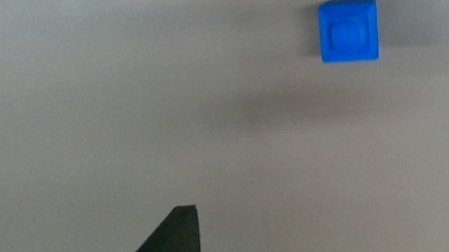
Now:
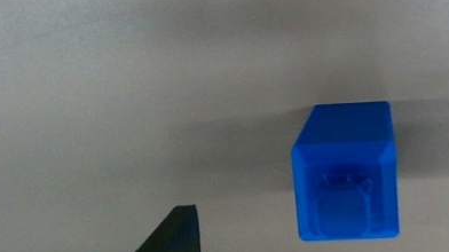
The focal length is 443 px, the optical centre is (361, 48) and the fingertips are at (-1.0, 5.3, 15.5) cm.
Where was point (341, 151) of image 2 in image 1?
[346, 8]
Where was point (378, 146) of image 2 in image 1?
[366, 6]
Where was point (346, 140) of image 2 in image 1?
[349, 3]
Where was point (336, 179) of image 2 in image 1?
[343, 21]
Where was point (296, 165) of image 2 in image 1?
[321, 16]
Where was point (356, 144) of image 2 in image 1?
[354, 4]
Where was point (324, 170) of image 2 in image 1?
[336, 18]
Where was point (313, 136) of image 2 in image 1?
[329, 4]
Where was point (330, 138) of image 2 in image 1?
[339, 4]
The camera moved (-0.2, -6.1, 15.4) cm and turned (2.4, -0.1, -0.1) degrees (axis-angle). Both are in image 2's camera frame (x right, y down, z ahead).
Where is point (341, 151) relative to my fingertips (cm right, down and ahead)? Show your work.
Match in image 1: (346, 8)
Lens distortion: small
Without the rotation = (346, 8) rotated by (-2.4, 0.1, 0.1) degrees = (347, 27)
Shift in y = 27 - 151 = -124 px
Pixels from centre = 27 - 48 = -21 px
Depth = (focal length × move down - pixels from centre × move ahead) / shift = (443 × (-6.1) - (-21) × 15.4) / (-124) = (-2702.3 - (-323.4)) / (-124) = -2378.9 / (-124) = 19.2 cm
Right of the camera = (x - centre x) × depth / focal length = (341 - 361) × 19.2 / 443 = -0.9 cm
Down from the camera = (y - centre y) × depth / focal length = (151 - 48) × 19.2 / 443 = 4.5 cm
Offset = (right, down, depth) - fingertips = (-0.9, 4.5, 19.2) - (-1.0, 5.3, 15.5) = (0.1, -0.8, 3.7) cm
Would the fingertips close on that exact spot? no
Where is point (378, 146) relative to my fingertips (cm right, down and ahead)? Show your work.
Match in image 1: (366, 6)
Lens distortion: small
Without the rotation = (366, 6) rotated by (-2.4, 0.1, 0.1) degrees = (367, 25)
Shift in y = 25 - 146 = -121 px
Pixels from centre = 25 - 48 = -23 px
Depth = (focal length × move down - pixels from centre × move ahead) / shift = (443 × (-6.1) - (-23) × 15.4) / (-121) = (-2702.3 - (-354.2)) / (-121) = -2348.1 / (-121) = 19.4 cm
Right of the camera = (x - centre x) × depth / focal length = (378 - 361) × 19.4 / 443 = 0.7 cm
Down from the camera = (y - centre y) × depth / focal length = (146 - 48) × 19.4 / 443 = 4.3 cm
Offset = (right, down, depth) - fingertips = (0.7, 4.3, 19.4) - (-1.0, 5.3, 15.5) = (1.7, -1.0, 3.9) cm
Would the fingertips close on that exact spot? no
